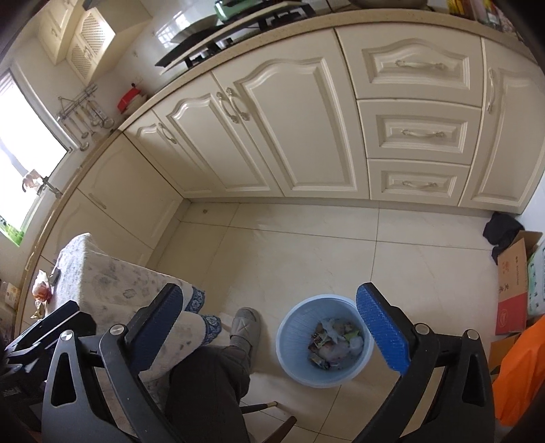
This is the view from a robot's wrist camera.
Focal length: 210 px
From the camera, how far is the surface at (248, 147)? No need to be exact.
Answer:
30 in from the camera.
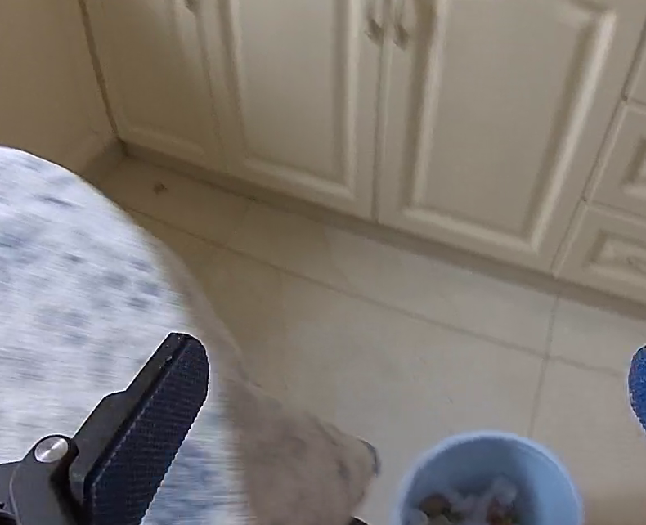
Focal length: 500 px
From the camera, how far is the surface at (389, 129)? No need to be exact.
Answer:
34 in from the camera.
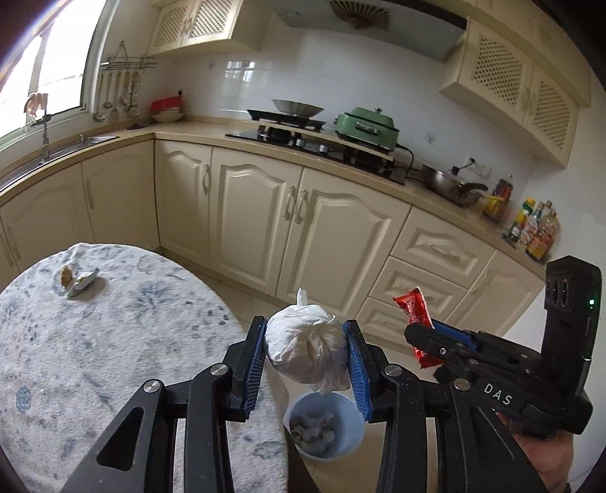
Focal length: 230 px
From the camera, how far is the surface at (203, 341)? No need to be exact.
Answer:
10 in from the camera.
